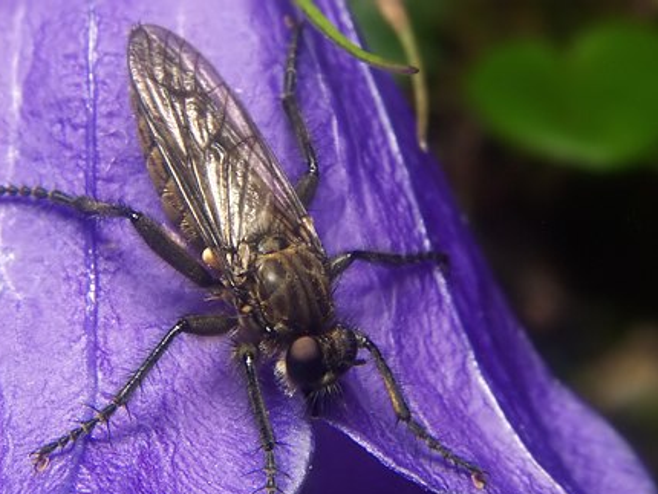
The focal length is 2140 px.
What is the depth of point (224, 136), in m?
0.07
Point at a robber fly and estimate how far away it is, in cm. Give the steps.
Location: (236, 242)
Opposite edges: (140, 26), (479, 485)
Apparent size = √((479 - 140)² + (485 - 26)²) = 571 px
True size ≈ 1.9 cm
Distance = focal length × true size / apparent size = 2140 × 1.9 / 571 = 7.1 cm
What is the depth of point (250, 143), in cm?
7.4
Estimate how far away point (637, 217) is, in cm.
11.2
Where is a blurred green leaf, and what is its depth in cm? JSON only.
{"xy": [592, 95], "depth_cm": 10.5}
